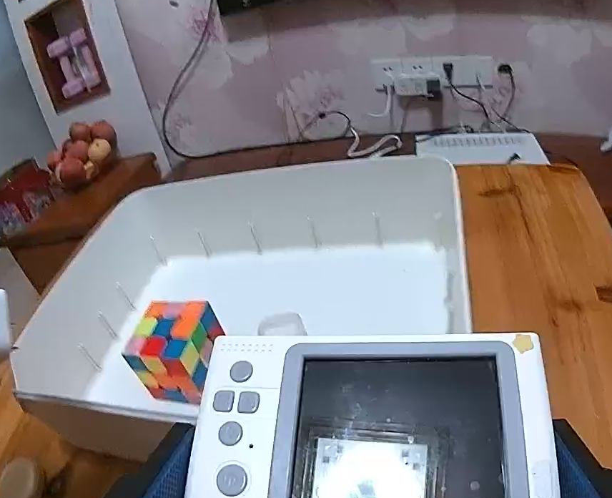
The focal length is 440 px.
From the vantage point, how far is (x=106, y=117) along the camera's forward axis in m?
1.307

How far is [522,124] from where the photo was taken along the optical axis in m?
1.122

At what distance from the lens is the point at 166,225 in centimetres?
43.0

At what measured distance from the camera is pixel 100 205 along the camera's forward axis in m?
1.108

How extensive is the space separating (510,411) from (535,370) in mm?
13

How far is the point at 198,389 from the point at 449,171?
0.774 ft

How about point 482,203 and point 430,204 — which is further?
point 482,203

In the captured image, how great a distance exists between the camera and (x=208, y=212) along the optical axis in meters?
0.410

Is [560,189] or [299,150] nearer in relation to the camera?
[560,189]

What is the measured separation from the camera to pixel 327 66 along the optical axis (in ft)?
3.843

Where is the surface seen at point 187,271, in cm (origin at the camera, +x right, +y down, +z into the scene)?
(-11.9, 2.0, 43.2)

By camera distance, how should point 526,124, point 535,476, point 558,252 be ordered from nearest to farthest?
point 535,476 < point 558,252 < point 526,124

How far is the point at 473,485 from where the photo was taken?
77mm

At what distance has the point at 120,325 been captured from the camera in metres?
0.383

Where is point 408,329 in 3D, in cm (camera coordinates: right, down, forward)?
(7.3, 5.7, 30.7)

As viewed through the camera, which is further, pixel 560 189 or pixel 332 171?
pixel 560 189

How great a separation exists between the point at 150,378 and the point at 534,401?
268 mm

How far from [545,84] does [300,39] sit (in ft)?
2.237

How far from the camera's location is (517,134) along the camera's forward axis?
1.036m

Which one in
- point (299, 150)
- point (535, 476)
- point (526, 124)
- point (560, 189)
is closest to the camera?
point (535, 476)

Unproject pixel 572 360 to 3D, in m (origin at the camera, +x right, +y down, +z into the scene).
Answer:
(0.178, 0.072, 0.251)

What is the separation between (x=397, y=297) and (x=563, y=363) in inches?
5.37

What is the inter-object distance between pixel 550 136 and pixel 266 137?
849 millimetres
